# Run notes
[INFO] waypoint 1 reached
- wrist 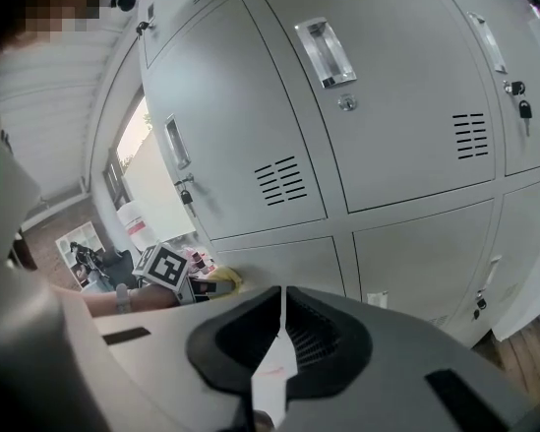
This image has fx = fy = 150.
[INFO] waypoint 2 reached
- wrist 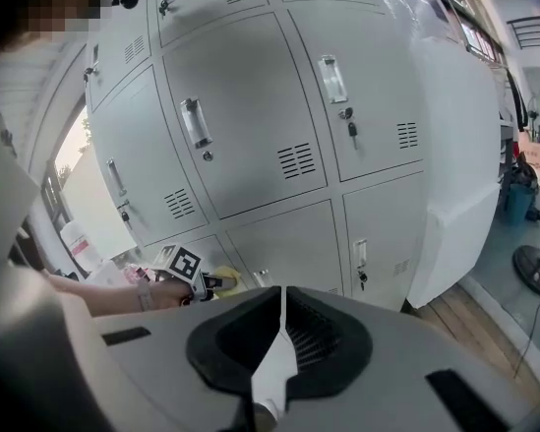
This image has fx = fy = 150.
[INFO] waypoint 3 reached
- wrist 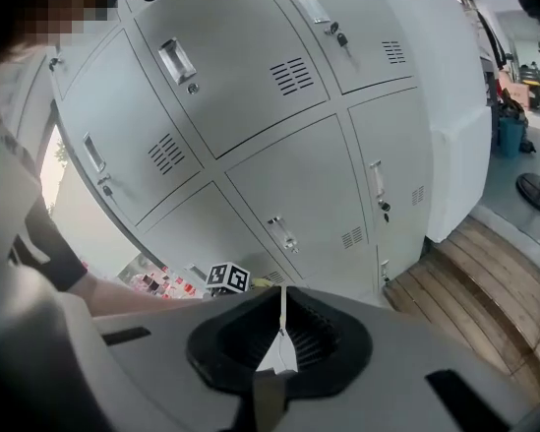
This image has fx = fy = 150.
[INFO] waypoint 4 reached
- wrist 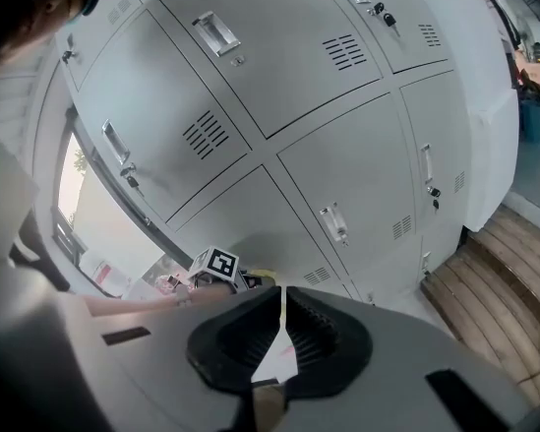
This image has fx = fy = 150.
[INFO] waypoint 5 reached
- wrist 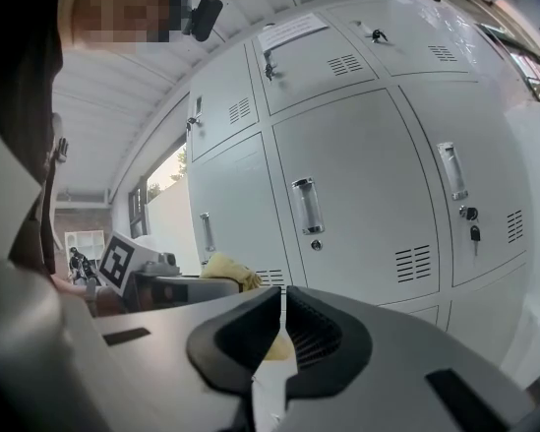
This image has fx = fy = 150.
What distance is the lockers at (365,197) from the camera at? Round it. 23 centimeters.
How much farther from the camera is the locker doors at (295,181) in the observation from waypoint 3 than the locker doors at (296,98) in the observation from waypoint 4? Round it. 11 centimeters.
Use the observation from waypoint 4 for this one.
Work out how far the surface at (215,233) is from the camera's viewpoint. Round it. 34 centimeters.
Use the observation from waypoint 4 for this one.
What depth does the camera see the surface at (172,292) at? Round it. 123 centimeters.
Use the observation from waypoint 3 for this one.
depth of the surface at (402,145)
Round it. 29 centimeters.
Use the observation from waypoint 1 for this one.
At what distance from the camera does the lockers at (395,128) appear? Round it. 13 centimeters.
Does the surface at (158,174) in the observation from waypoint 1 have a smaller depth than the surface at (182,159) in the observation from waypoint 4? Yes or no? No.
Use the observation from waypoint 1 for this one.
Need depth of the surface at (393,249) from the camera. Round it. 19 centimeters.
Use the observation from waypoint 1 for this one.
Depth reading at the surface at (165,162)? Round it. 29 centimeters.
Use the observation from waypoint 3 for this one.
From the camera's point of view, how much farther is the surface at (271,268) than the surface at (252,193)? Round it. 12 centimeters.
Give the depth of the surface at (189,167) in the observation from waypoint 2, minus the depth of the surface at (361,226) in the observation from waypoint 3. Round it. -10 centimeters.
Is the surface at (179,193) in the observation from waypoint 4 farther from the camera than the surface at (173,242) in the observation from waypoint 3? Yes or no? No.
